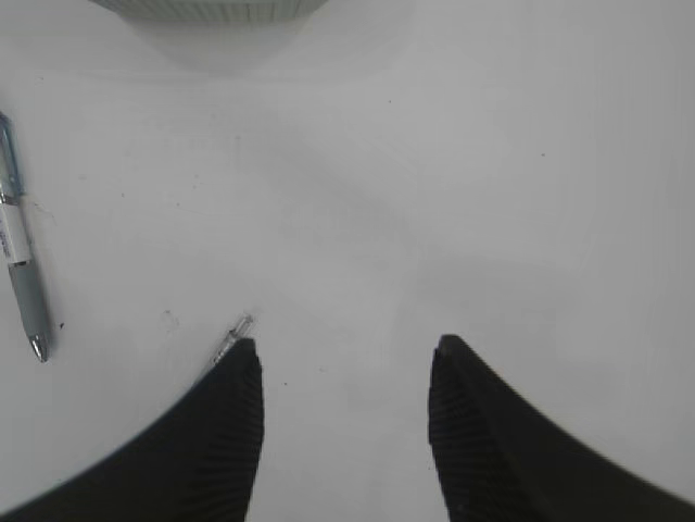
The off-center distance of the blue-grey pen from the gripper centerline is 6.6in to the left.
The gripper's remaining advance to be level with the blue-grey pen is 6.2in.
